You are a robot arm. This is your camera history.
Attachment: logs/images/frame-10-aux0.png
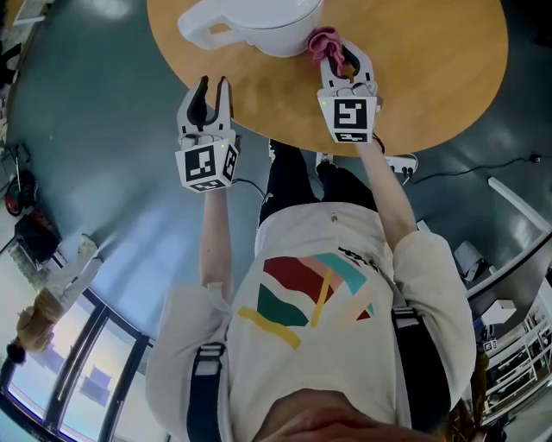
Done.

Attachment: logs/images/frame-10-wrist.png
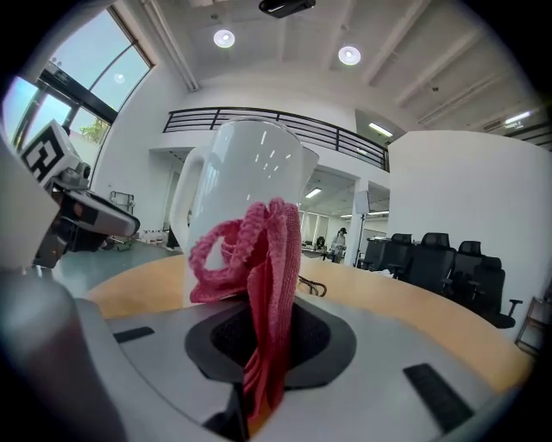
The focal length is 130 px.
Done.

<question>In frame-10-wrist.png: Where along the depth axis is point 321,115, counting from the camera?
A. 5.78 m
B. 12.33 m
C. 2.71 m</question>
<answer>C</answer>
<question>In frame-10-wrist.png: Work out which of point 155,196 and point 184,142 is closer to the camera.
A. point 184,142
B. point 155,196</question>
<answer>A</answer>
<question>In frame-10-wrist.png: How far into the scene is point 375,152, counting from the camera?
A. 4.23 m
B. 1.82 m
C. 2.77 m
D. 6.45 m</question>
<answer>C</answer>
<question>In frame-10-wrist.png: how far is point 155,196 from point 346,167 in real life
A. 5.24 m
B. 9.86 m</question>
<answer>A</answer>
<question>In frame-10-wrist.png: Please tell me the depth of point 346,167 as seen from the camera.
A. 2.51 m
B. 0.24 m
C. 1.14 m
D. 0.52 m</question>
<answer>A</answer>
